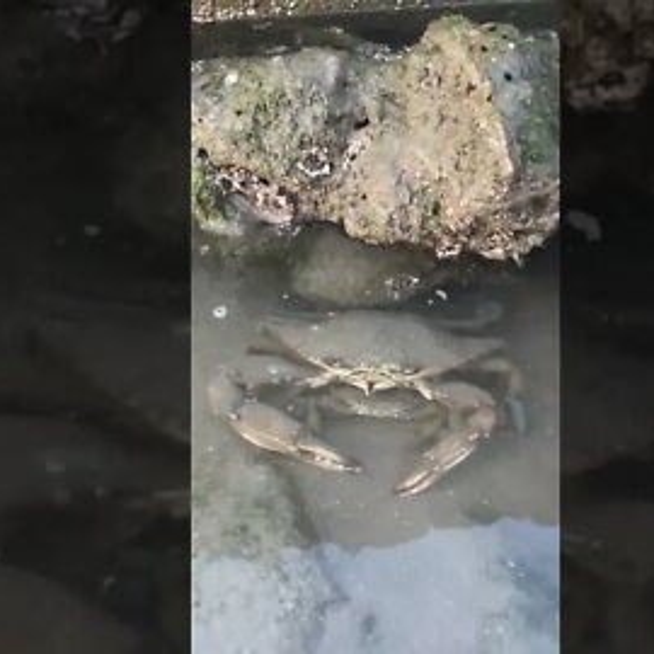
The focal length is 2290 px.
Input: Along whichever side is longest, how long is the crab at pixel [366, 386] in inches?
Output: 6.1
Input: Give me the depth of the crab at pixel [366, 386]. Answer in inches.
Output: 45.1
